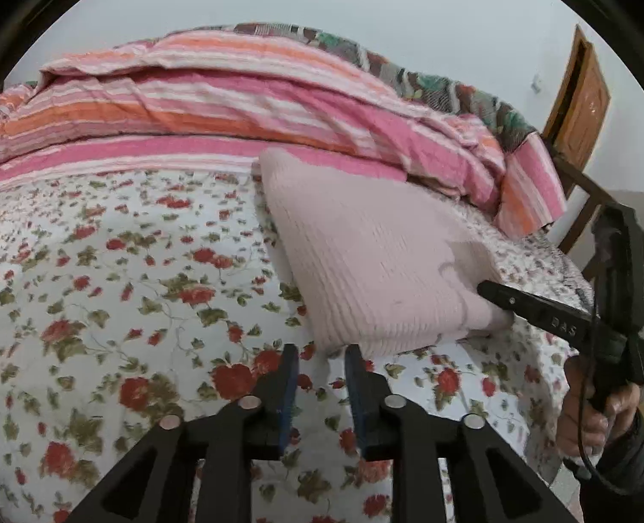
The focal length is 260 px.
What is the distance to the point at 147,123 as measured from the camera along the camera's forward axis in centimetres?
30.6

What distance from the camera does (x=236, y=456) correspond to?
0.050 metres

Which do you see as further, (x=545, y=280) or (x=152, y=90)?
(x=545, y=280)

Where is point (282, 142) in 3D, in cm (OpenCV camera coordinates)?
(-6.6, -20.6, 41.8)

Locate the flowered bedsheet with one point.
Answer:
(112, 288)

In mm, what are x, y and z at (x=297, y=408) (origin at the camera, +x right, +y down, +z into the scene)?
(-12, 71, 113)

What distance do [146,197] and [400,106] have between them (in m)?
0.456

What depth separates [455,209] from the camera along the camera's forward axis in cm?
50.6

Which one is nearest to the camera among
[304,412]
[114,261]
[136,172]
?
[304,412]

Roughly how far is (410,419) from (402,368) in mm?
89

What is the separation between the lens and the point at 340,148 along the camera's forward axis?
1.474 feet

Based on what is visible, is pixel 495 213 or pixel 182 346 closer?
pixel 182 346

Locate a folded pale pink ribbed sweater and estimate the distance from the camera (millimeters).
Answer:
(381,262), 167 millimeters

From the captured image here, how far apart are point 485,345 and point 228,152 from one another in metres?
0.396

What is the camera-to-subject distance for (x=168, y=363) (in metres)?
0.109

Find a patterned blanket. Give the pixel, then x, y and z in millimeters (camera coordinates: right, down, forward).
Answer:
(432, 83), at (285, -475, 529)

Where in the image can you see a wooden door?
(581, 104)

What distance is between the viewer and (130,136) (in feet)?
1.037

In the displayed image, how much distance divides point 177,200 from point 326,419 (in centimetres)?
24.7

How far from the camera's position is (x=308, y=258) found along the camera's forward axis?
169 mm

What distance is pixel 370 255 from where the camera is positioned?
17.1 cm
